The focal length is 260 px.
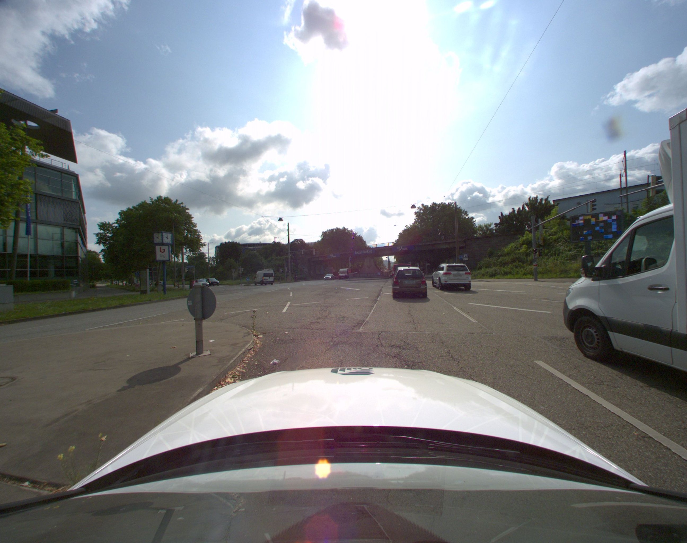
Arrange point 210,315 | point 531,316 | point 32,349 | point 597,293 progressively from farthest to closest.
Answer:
1. point 210,315
2. point 531,316
3. point 32,349
4. point 597,293

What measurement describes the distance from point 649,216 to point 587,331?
2010mm

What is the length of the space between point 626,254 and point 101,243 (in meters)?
69.7

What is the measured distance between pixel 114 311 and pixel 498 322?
1871 centimetres

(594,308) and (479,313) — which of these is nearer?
(594,308)

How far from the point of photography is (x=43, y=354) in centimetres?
520

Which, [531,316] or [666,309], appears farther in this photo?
[531,316]

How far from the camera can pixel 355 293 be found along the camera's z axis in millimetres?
16485

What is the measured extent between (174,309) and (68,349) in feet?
29.0

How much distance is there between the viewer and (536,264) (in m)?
30.0

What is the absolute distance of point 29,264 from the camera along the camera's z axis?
2725 centimetres

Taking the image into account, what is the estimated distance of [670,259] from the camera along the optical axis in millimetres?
2716

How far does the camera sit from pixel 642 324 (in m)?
3.03

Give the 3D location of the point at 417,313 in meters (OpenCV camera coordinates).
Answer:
(2.49, 1.56, 9.30)

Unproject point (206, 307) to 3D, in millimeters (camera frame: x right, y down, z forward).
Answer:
(-7512, 1935, 13582)

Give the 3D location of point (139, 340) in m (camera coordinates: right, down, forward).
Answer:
(-4.90, 1.63, 6.02)

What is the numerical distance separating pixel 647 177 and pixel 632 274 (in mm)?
1113

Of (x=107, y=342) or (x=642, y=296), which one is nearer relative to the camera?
(x=642, y=296)

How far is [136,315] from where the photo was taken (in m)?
11.9

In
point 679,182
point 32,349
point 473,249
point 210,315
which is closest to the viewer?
point 679,182

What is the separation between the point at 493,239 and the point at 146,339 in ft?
146

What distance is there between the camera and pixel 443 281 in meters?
16.8

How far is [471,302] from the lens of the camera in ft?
38.2
